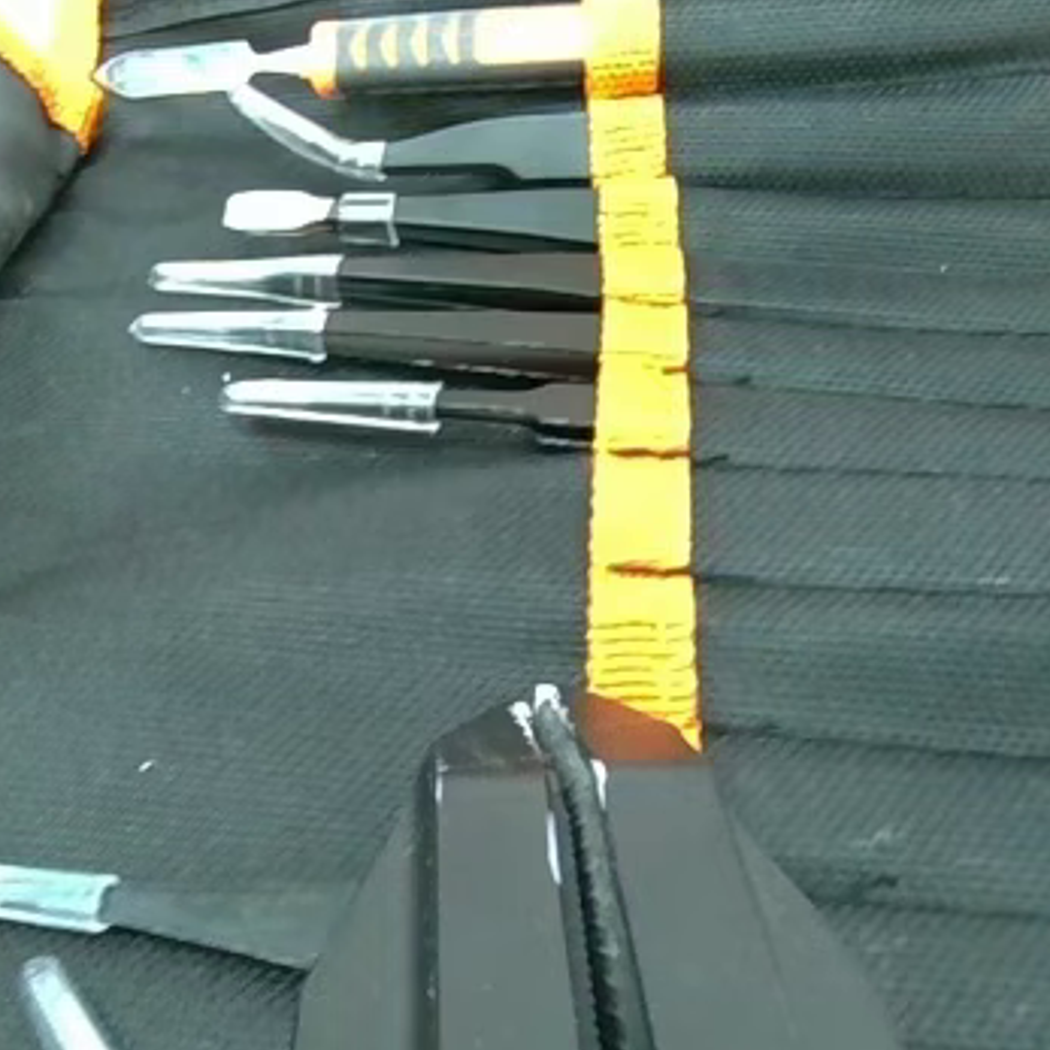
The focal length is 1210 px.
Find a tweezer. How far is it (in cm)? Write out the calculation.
Position in the image: (434, 282)
Edge pixels: (152, 274), (597, 283)
Size in pixels = √((597 - 152)² + (283 - 274)²) = 445 px
Actual size ≈ 5.8 cm
Distance = focal length · actual size / size in pixels = 1210 · 5.8 / 445 = 15.8 cm
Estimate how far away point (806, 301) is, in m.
0.148
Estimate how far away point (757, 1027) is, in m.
0.061
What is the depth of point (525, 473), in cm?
13.1
